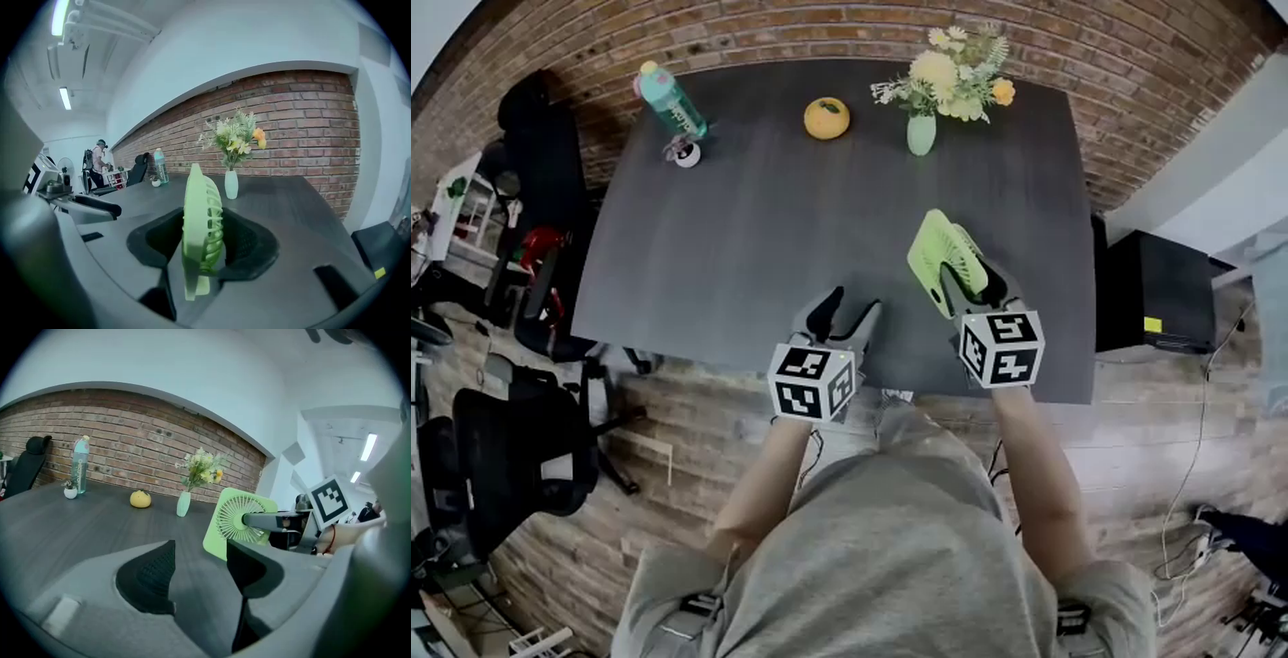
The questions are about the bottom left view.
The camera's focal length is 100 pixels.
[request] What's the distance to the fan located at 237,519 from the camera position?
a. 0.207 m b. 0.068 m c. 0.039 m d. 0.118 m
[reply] a. 0.207 m
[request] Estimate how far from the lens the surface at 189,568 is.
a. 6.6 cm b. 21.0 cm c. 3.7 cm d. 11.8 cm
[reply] b. 21.0 cm
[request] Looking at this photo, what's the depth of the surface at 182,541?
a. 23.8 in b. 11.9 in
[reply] b. 11.9 in
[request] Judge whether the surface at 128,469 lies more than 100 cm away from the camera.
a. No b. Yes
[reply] a. No
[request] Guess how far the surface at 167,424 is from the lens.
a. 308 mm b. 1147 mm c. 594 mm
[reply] c. 594 mm
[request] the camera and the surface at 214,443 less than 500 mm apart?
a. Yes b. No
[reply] b. No
